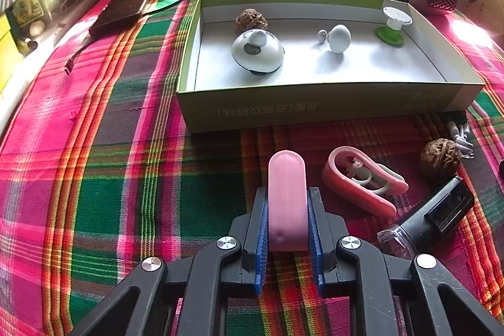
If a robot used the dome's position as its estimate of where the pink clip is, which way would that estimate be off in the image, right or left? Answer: left
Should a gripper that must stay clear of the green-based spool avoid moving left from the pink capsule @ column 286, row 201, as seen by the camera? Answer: no
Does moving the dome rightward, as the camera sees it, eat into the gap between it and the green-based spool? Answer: yes
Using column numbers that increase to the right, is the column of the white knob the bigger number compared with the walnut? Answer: yes
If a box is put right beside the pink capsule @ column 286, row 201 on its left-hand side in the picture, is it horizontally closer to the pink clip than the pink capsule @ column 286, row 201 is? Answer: no
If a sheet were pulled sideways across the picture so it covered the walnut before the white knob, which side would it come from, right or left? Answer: left
